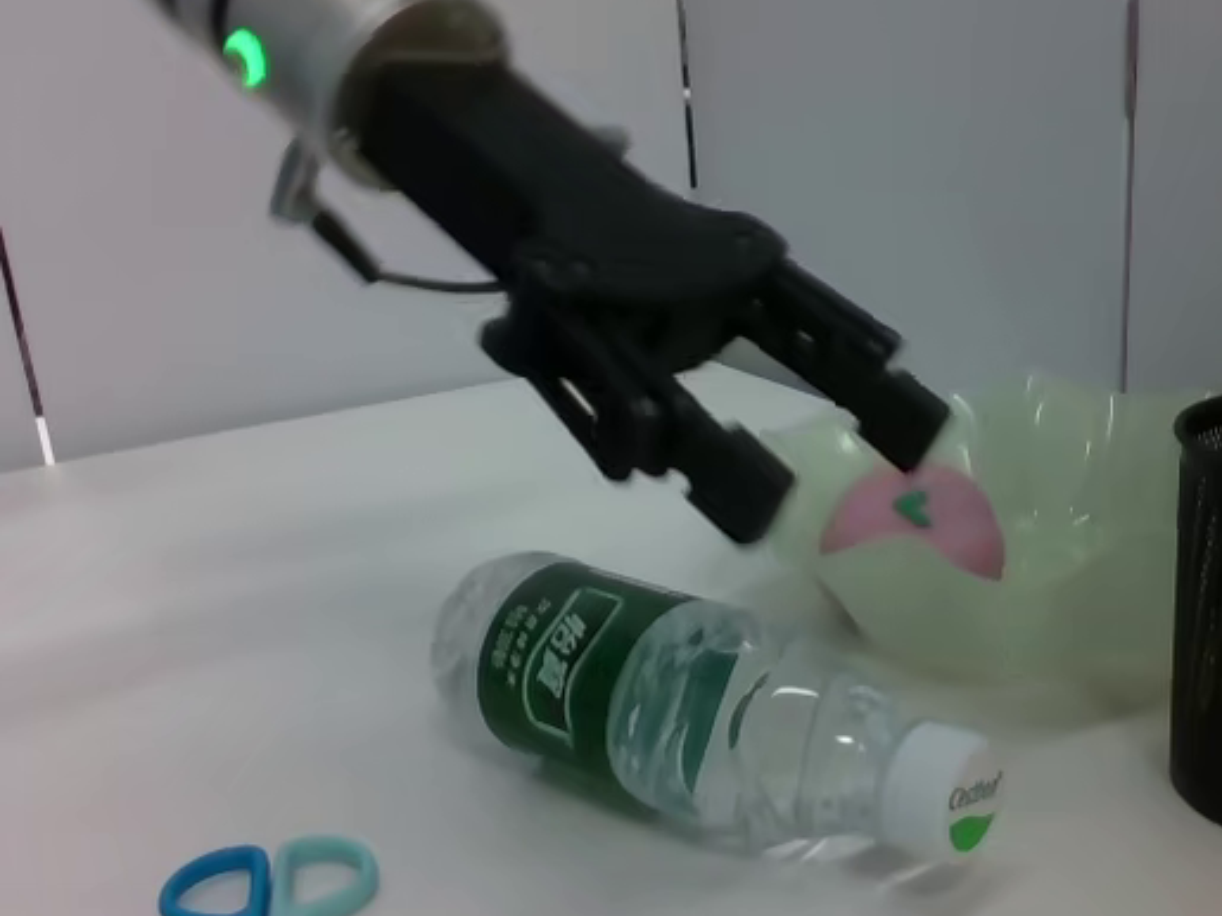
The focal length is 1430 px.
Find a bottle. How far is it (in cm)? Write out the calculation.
Pixel: (703, 715)
Opposite edges: (674, 820), (756, 618)
Apparent size = sqrt((756 - 674)**2 + (820 - 618)**2) = 218 px
Real size ~ 5.7 cm
Depth = focal length * real size / apparent size = 1430 * 5.7 / 218 = 37.4 cm
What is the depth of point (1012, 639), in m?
0.445
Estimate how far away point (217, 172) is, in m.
0.792
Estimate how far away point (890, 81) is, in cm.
72.2
